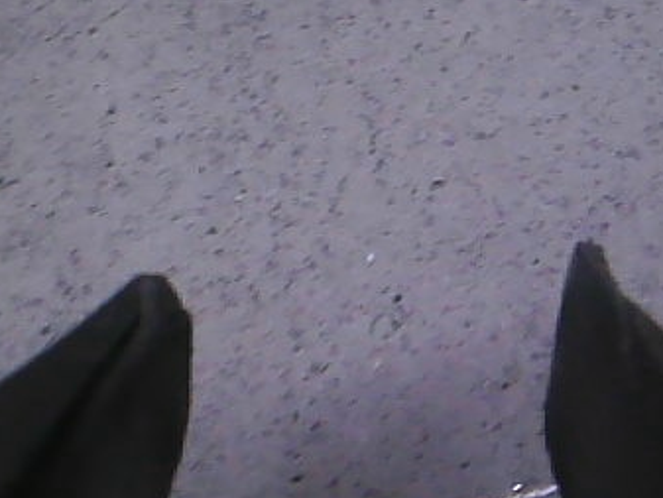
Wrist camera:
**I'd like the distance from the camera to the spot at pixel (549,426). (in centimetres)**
12.6

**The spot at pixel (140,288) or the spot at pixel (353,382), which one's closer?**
spot at pixel (140,288)

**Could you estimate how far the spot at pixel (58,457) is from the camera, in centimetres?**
8.5

